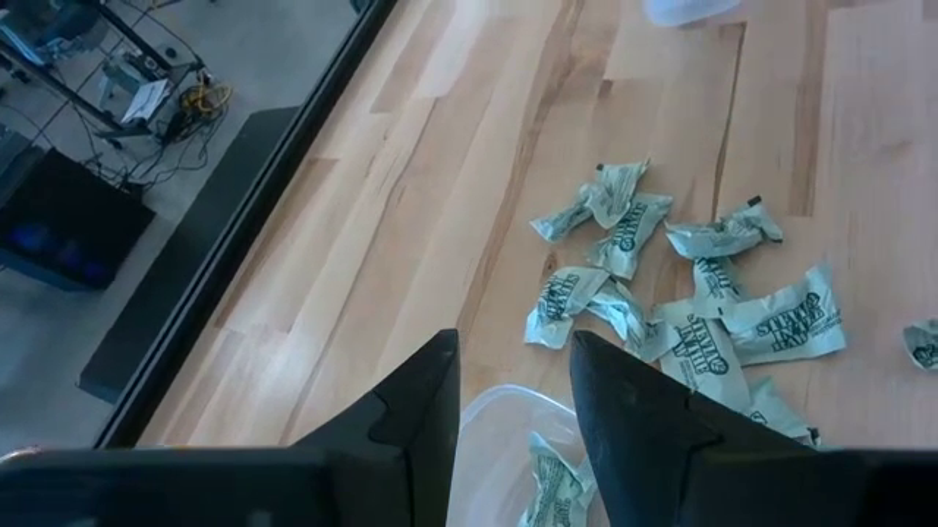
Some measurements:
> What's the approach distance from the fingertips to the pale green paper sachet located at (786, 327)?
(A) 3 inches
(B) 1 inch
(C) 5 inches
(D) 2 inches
(A)
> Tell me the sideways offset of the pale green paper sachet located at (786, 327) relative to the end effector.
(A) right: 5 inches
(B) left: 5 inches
(A)
